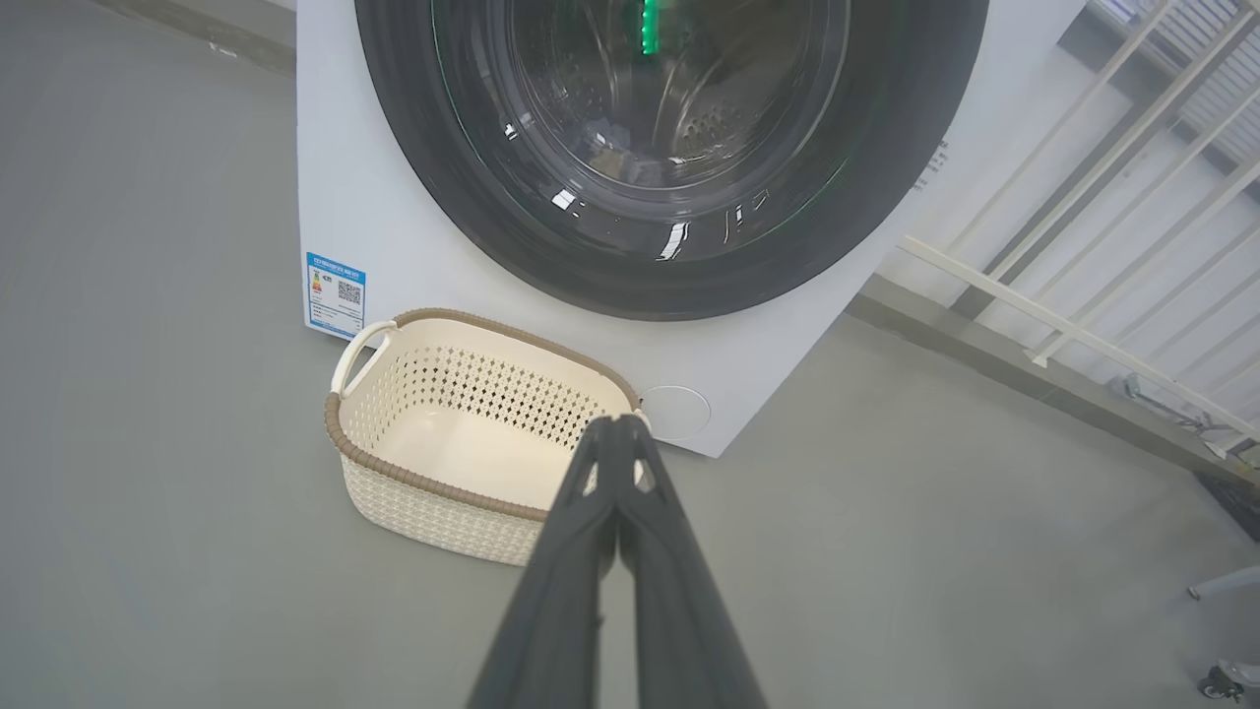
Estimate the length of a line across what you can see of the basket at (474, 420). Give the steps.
Physical size ≈ 23.4 cm
Opposite edges: (427, 543), (510, 328)
Apparent size = sqrt((510 - 427)^2 + (543 - 328)^2) = 230 px
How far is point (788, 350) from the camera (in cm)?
56.4
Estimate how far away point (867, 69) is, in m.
0.368
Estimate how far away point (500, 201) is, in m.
0.443
